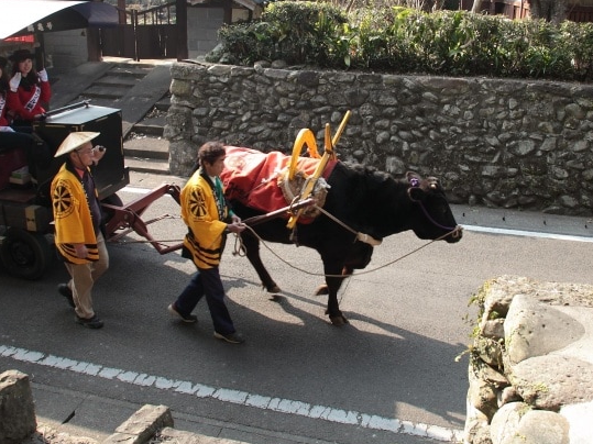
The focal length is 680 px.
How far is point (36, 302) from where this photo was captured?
692cm

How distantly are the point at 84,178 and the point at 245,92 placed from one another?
5.10 m

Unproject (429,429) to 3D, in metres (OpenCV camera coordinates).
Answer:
(0.99, 1.51, 5.16)

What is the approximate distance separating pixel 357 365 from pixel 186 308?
64.9 inches

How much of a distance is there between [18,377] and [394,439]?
2.58m

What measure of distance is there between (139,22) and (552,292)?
16.0 meters

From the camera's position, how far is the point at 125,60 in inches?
625

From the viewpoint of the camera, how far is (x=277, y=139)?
1095cm

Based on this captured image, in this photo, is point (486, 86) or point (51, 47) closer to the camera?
point (486, 86)

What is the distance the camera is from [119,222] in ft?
22.7

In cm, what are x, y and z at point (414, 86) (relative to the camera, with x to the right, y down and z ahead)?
(177, -205, 1001)

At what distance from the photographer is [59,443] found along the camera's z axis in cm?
455

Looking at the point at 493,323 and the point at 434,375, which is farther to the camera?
the point at 434,375

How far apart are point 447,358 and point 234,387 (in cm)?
185

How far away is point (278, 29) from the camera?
10.8 m

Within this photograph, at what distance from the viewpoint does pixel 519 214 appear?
31.9ft

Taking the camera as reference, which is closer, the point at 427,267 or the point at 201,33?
the point at 427,267

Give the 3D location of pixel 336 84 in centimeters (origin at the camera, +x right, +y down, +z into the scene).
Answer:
(62, -215, 1036)

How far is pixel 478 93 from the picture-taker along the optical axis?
977 centimetres

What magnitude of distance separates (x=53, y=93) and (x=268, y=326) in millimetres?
9924

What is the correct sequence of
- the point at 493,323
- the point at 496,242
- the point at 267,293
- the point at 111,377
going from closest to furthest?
the point at 493,323
the point at 111,377
the point at 267,293
the point at 496,242

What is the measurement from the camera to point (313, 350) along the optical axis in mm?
6139

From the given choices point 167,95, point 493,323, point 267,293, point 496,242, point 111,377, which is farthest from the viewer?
point 167,95
